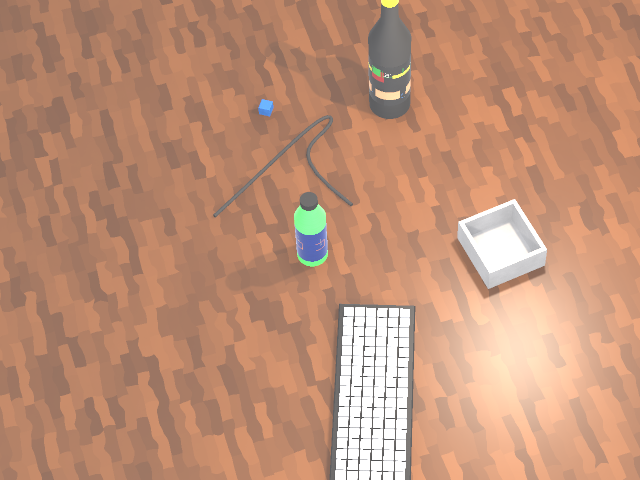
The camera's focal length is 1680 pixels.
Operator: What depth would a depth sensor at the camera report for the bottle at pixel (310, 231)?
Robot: 9.3 feet
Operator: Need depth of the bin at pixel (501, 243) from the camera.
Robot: 9.6 feet
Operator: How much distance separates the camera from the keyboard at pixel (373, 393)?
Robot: 9.1 feet
